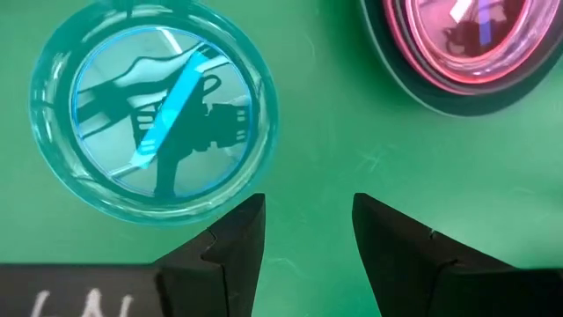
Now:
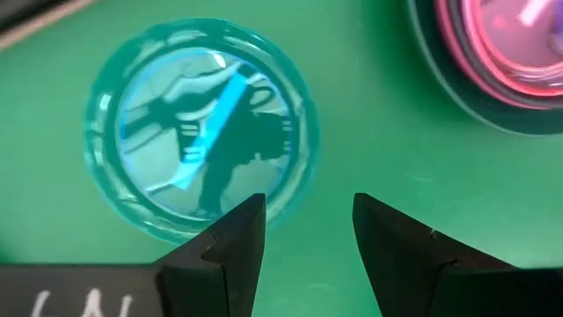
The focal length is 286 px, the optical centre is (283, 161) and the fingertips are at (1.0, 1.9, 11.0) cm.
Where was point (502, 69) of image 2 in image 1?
[438, 59]
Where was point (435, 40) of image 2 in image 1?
[382, 31]
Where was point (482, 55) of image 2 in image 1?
[421, 46]
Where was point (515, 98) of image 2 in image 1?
[449, 84]
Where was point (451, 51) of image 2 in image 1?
[397, 43]
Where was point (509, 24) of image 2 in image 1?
[442, 19]
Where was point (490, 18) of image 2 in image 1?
[427, 14]
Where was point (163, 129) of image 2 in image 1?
[117, 118]
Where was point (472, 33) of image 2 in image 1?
[413, 26]
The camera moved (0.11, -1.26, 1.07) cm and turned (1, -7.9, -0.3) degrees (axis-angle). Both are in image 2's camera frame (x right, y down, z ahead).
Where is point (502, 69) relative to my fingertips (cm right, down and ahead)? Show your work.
Same point in image 1: (438, 59)
Lens distortion: small
Corrected for the turn = (438, 59) rotated by (-1, 7.9, 0.3) degrees = (493, 57)
Disparity in y = 57 - 69 = -12 px
Pixels from centre = 57 - 161 = -104 px
Depth = (focal length * move down - pixels from centre * move ahead) / disparity = (286 * (-1.26) - (-104) * 1.07) / (-12) = (-360.36 - (-111.28)) / (-12) = -249.08 / (-12) = 20.8 cm
Right of the camera ≈ 16.2 cm
Down from the camera ≈ -6.8 cm
Offset = (right, down, depth) - fingertips = (16.2, -6.8, 20.8) - (1.0, 1.9, 11.0) = (15.2, -8.7, 9.8) cm
If I closed now, would that point be between the fingertips? no
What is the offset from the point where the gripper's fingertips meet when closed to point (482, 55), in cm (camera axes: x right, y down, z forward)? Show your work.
Same point in image 1: (421, 46)
Lens distortion: small, but there's too little parallax to triangulate reliably
Estimated depth ≈ 19.7 cm
Right of the camera ≈ 13.9 cm
Down from the camera ≈ -7.4 cm
Offset = (right, down, depth) - fingertips = (13.9, -7.4, 19.7) - (1.0, 1.9, 11.0) = (12.9, -9.3, 8.7) cm
If I closed now, would that point be between the fingertips? no
